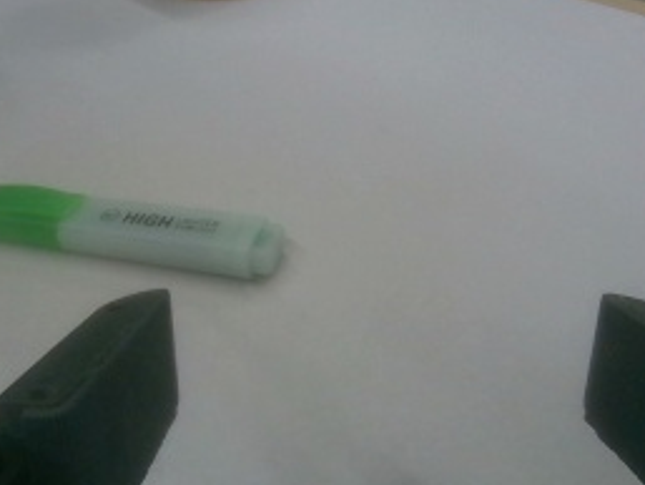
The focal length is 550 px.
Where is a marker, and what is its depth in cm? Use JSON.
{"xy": [214, 242], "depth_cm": 19.3}
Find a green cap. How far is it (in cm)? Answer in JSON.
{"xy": [18, 212], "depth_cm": 20.4}
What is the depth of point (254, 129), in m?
0.267
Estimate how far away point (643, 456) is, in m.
0.085
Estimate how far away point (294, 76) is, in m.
0.306
